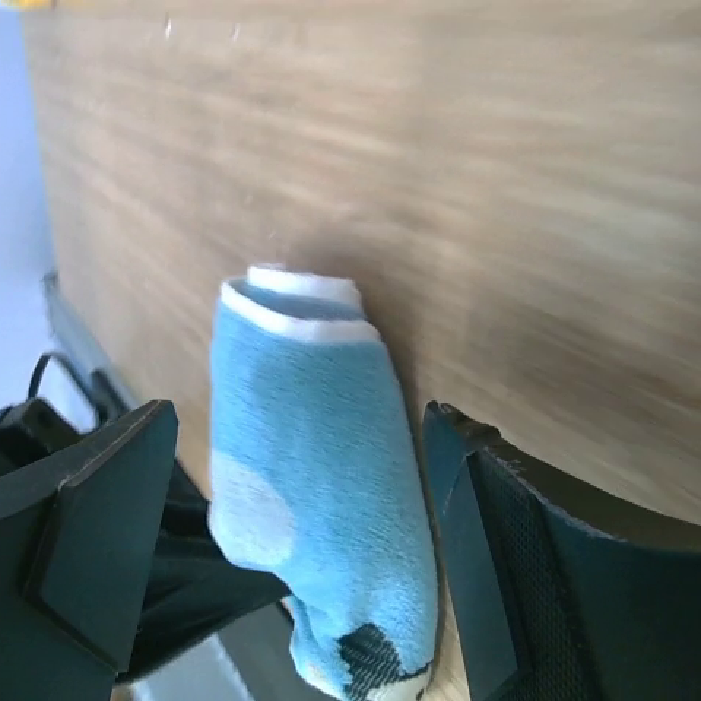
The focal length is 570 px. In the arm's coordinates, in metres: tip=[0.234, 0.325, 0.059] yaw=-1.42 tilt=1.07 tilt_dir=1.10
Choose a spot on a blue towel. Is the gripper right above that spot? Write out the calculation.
Blue towel: at (316, 488)
Where the gripper would land: (424, 382)
Gap right in the picture ≈ -0.011 m
Gap up in the picture ≈ -0.033 m
Picture right, in the arm's axes = (cos(yaw), sin(yaw)) = (cos(-1.42), sin(-1.42)) = (0.150, -0.989)
Picture up, in the arm's axes = (-sin(yaw), cos(yaw)) = (0.989, 0.150)
Move = gap right × picture right + gap up × picture up = -0.011 × (0.150, -0.989) + (-0.033) × (0.989, 0.150) = (-0.034, 0.006) m
Goal = tip + move = (0.234, 0.325) + (-0.034, 0.006) = (0.200, 0.331) m
Distance to move = √((-0.034)² + 0.006²) = 0.035 m
Lined up (within 0.02 m)? 0.035 ≥ 0.02, so no
